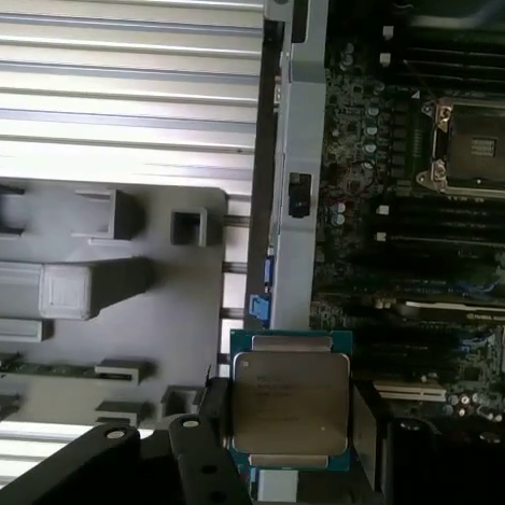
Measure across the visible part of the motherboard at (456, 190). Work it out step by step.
Physical span: about 30.7 cm
Opposite edges: (456, 36), (456, 417)
Span in pixels = 417 - 36 = 381 px
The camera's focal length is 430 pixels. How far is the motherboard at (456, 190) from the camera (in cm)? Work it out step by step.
Depth = focal length * physical span / span in pixels = 430 * 30.7 / 381 = 34.6 cm
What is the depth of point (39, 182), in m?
0.35
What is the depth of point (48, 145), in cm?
35.9
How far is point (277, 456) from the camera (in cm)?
15.6
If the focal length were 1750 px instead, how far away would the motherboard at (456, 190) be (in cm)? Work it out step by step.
Depth = focal length * physical span / span in pixels = 1750 * 30.7 / 381 = 141.0 cm
